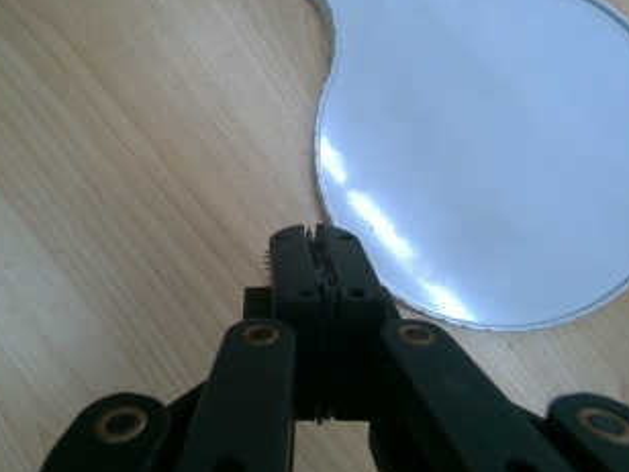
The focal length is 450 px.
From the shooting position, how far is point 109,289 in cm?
21.1

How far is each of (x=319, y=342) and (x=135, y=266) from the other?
0.158 m

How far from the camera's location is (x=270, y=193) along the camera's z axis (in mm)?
218

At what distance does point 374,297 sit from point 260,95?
165 mm

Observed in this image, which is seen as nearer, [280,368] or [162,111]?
[280,368]

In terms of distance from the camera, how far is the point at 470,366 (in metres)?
0.065

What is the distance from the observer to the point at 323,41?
0.739 feet

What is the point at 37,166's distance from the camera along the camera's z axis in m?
0.214

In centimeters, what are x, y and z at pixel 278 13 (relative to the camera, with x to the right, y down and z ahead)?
(-1.9, -11.3, 22.5)

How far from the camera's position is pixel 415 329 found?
7.6cm

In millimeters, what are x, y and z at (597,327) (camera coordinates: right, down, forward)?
(133, 44, 222)

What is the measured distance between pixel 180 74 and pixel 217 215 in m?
0.075

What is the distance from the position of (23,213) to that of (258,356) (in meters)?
0.203

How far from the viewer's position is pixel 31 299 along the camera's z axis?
209 millimetres

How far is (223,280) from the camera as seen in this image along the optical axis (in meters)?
0.214

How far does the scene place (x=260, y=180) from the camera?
0.717 feet

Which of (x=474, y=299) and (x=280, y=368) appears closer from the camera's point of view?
(x=280, y=368)

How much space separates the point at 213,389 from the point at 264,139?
0.577ft

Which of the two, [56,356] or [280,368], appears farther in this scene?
[56,356]

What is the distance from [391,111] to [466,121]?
0.036 metres

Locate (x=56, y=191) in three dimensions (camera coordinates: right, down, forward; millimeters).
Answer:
(-131, -23, 213)
